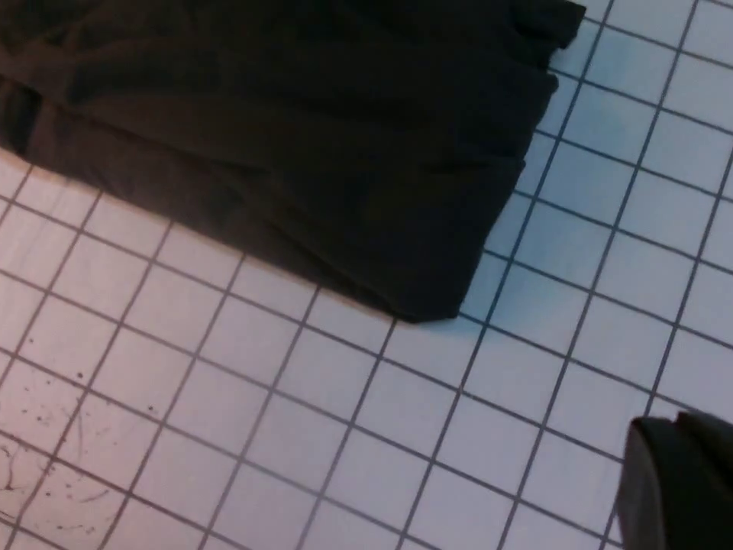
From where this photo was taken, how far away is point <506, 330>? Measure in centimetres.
37.0 cm
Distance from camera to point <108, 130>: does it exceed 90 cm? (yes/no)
no
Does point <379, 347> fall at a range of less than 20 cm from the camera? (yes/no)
no
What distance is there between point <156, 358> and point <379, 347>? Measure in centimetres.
12.5 cm
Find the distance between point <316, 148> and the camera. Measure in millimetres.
357 mm
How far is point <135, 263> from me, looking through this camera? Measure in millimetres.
412 mm
